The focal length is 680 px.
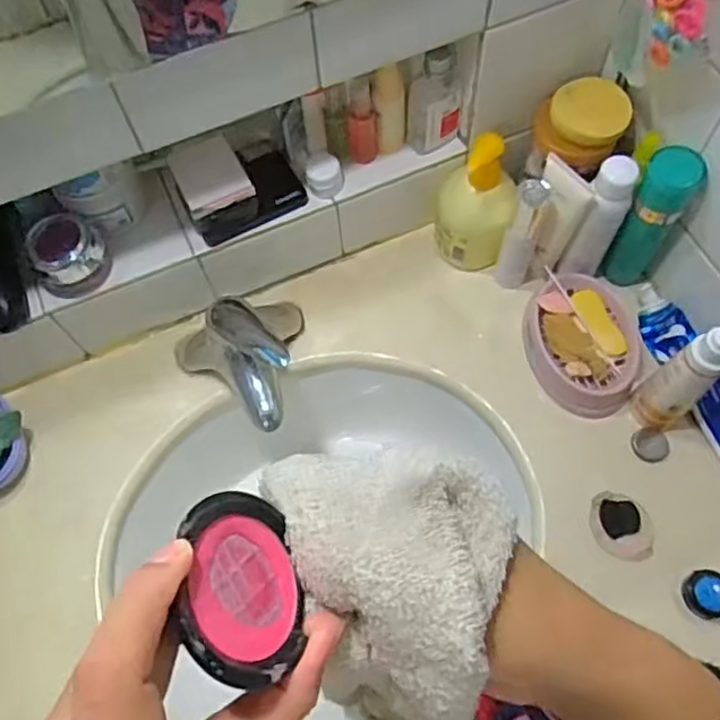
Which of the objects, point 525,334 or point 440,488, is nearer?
point 440,488

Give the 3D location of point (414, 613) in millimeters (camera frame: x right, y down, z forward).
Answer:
(19, 86, 229)

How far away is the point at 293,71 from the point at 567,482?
1.473 ft

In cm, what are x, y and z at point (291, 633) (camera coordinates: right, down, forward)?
(-2.5, 9.9, 24.6)

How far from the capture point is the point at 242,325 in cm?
63.6

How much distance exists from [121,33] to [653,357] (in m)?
0.72

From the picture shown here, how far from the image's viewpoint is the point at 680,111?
0.60 m

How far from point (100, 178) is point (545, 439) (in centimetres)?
48.6

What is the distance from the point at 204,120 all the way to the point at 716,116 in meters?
0.42

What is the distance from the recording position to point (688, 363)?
1.914ft

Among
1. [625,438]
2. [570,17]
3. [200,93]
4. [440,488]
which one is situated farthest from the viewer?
[625,438]

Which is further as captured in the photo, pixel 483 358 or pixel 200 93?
pixel 483 358

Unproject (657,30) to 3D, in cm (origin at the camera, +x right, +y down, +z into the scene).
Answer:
(22.9, -25.4, 52.0)

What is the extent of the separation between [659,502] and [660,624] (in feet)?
0.36

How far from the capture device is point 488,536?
25.4 centimetres

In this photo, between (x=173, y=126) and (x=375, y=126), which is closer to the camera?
(x=173, y=126)

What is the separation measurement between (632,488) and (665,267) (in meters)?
0.24

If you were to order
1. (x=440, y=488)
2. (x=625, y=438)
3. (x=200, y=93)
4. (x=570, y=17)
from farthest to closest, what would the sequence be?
(x=625, y=438) → (x=570, y=17) → (x=200, y=93) → (x=440, y=488)

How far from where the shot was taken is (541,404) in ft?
2.26

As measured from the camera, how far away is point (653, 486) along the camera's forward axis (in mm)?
653

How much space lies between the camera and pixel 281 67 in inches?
20.47

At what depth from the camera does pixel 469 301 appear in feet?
2.47

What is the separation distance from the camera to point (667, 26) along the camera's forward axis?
0.51 metres
